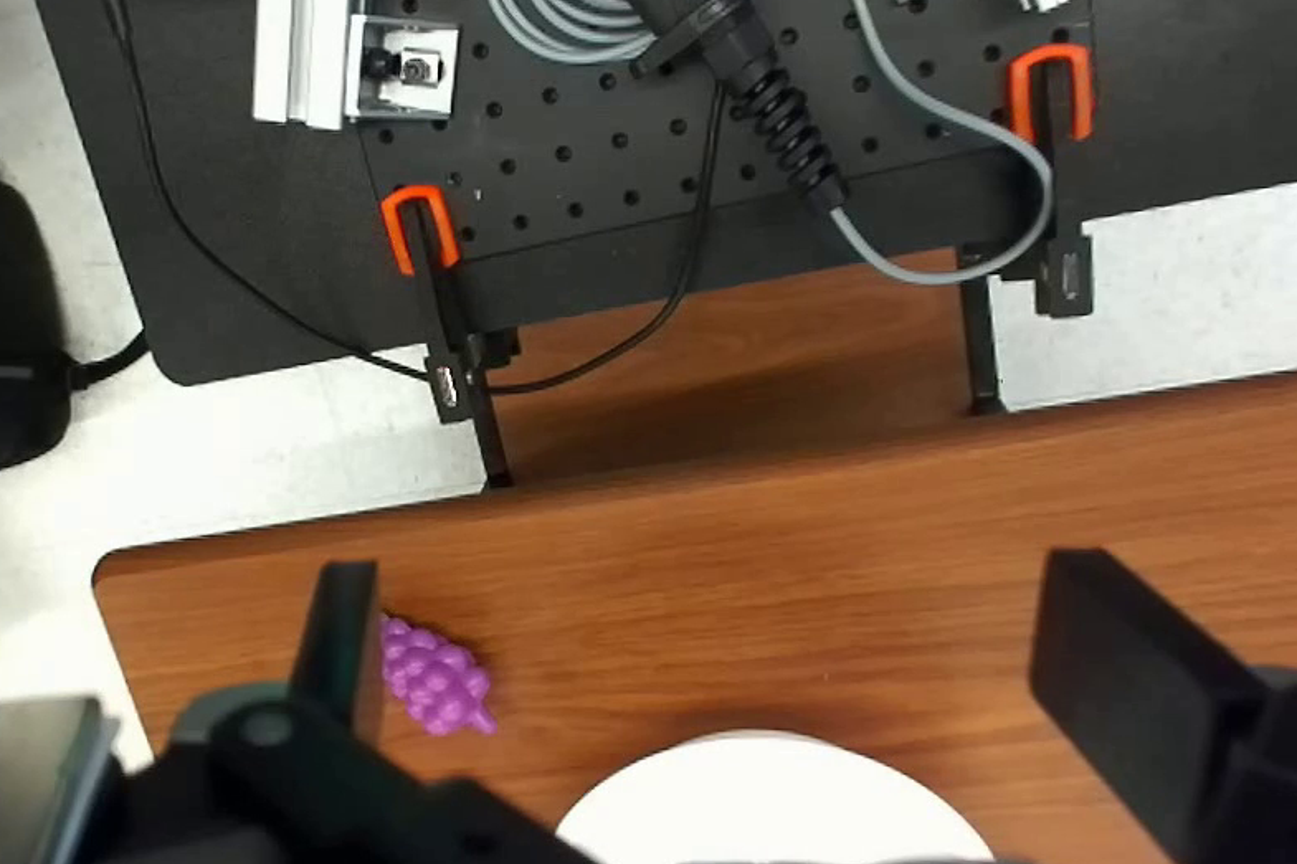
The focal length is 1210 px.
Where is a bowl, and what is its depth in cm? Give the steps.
Location: (770, 805)
Edge pixels: (569, 814), (930, 791)
Size in pixels = √((930 - 569)² + (814 - 791)²) = 362 px
Real size ≈ 15.2 cm
Depth = focal length · real size / size in pixels = 1210 · 15.2 / 362 = 50.8 cm
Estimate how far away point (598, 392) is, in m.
1.117
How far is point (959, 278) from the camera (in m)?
0.512
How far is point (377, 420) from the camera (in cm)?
144.2
